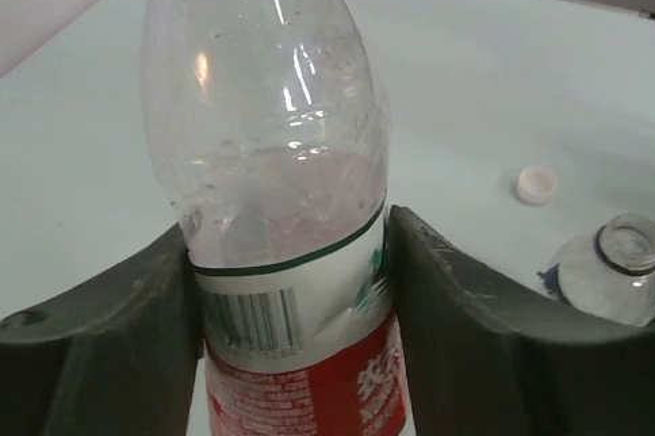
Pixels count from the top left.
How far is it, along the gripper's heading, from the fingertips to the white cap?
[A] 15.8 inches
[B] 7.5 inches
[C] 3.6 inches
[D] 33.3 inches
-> B
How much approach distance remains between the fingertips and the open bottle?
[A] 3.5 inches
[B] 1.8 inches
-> B
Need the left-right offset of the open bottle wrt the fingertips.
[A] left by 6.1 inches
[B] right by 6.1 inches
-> B
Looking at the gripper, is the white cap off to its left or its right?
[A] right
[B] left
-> A
